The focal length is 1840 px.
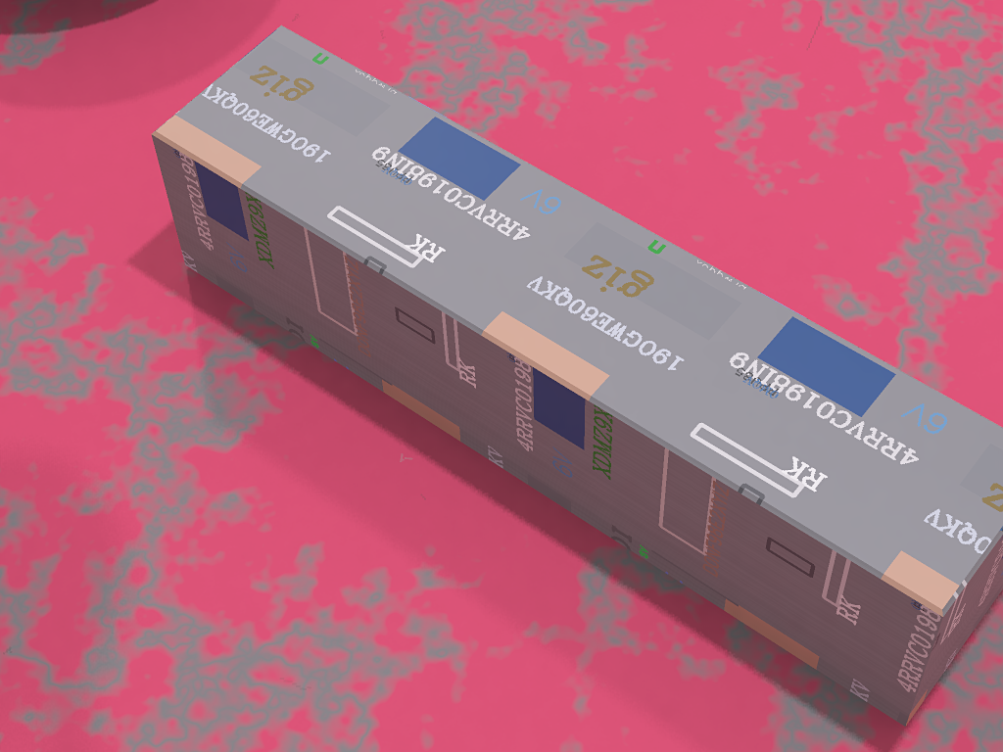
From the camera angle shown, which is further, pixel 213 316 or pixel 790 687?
pixel 213 316

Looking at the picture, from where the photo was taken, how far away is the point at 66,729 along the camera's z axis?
14.70 inches

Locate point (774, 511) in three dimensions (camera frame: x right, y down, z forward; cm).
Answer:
(5.1, 2.5, 34.5)

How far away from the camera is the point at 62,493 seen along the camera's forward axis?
407 mm

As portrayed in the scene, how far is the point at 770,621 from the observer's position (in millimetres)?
375

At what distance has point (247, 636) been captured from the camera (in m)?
0.385

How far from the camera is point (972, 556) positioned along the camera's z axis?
0.337m

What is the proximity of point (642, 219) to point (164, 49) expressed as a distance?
13.9 centimetres

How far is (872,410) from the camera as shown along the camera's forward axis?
35.7 centimetres

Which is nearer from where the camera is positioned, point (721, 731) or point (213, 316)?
point (721, 731)

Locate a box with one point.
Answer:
(599, 365)

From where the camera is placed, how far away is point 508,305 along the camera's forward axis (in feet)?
1.230

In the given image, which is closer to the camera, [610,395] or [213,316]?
[610,395]

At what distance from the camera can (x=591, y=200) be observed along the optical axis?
0.391m

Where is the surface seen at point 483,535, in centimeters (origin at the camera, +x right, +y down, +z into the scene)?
(-0.4, 3.4, 39.8)

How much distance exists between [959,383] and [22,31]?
262 millimetres

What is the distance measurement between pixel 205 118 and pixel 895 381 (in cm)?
16.1
